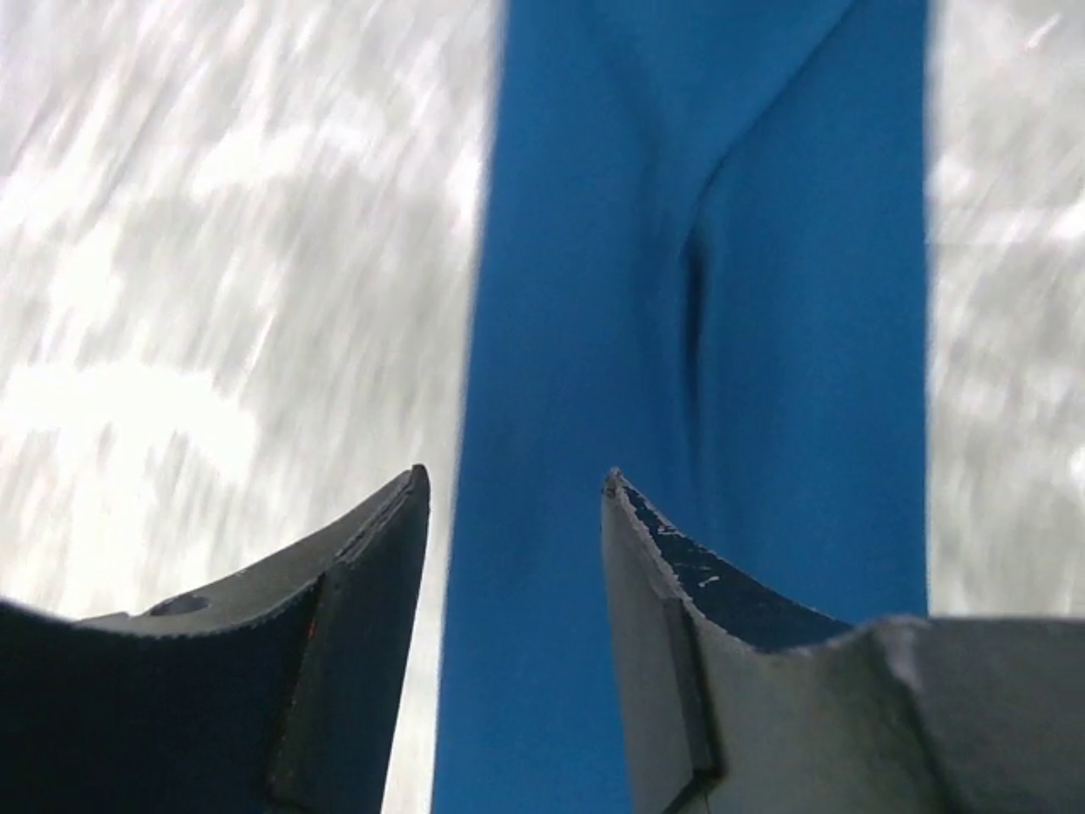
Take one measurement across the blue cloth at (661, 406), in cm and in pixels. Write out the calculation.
True span ≈ 19.6 cm
Endpoints: (467, 405), (925, 408)
Span in pixels = sqrt((925 - 467)^2 + (408 - 405)^2) = 458 px
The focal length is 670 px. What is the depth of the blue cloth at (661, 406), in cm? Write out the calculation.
Depth = focal length * true span / span in pixels = 670 * 19.6 / 458 = 28.7 cm
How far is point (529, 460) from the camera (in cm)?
28.8
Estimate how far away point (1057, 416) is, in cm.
27.8
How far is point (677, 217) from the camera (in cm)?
28.9
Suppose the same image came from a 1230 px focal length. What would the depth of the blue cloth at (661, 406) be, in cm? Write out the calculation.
Depth = focal length * true span / span in pixels = 1230 * 19.6 / 458 = 52.6 cm
